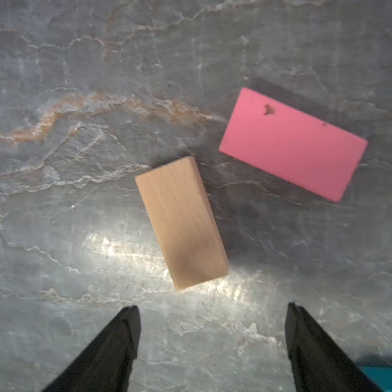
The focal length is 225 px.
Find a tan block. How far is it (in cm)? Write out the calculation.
Pixel: (181, 221)
Endpoints: (163, 165), (204, 282)
Span in pixels = √((204 − 163)² + (282 − 165)²) = 124 px
Physical span ≈ 5.9 cm
Distance from the camera = focal length × physical span ÷ span in pixels = 225 × 5.9 ÷ 124 = 10.7 cm
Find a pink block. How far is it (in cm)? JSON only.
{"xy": [294, 143], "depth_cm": 10.1}
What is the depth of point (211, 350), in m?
0.14
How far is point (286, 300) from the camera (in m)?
0.13
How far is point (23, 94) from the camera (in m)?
0.12
